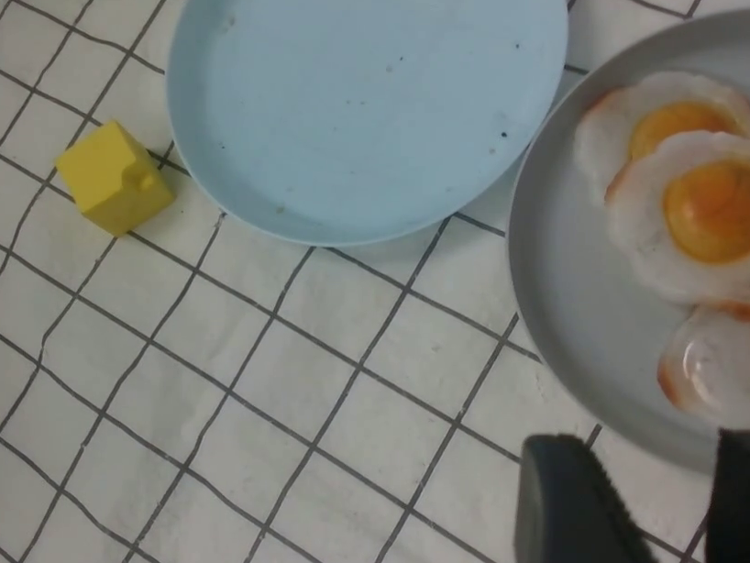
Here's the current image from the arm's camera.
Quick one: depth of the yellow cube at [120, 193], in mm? 384
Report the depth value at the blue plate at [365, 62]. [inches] 15.6
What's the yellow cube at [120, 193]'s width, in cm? 4.1
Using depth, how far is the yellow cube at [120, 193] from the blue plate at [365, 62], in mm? 131
